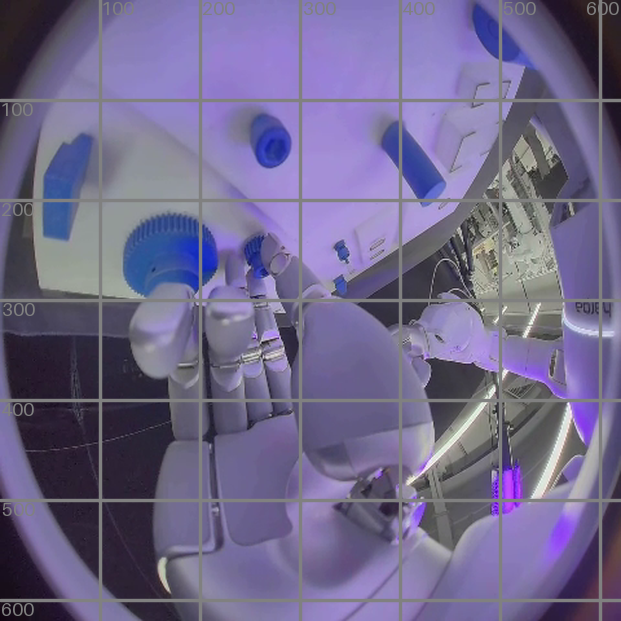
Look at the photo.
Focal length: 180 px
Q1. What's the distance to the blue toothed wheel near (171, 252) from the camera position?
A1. 7.6cm

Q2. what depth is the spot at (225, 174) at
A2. 6.2cm

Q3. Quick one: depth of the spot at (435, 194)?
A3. 6.7cm

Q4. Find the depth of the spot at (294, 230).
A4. 12.1cm

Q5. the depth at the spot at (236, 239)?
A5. 11.6cm

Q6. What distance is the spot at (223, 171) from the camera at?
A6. 6.0cm

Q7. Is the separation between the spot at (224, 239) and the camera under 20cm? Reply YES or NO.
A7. YES

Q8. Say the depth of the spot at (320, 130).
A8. 6.1cm

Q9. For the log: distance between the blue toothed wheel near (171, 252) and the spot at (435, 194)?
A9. 14.0cm

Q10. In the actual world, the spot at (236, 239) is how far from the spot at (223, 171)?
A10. 5.8cm

